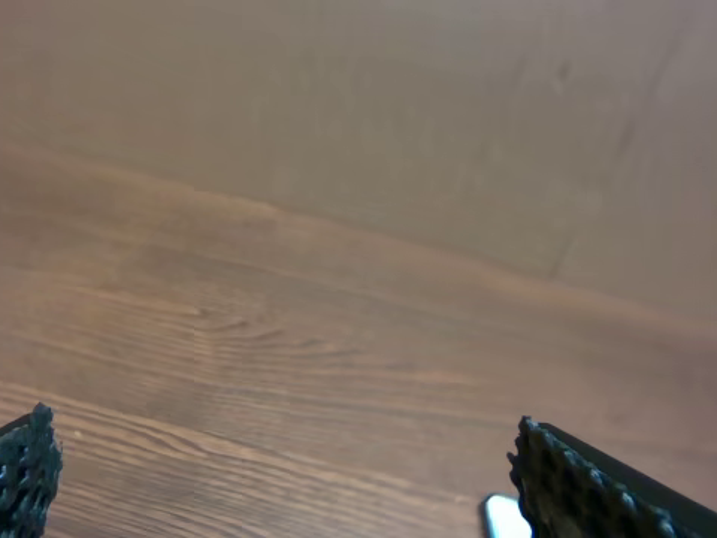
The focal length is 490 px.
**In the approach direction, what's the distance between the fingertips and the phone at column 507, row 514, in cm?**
12.3 centimetres

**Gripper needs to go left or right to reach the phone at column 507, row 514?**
right

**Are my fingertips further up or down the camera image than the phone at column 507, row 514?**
up

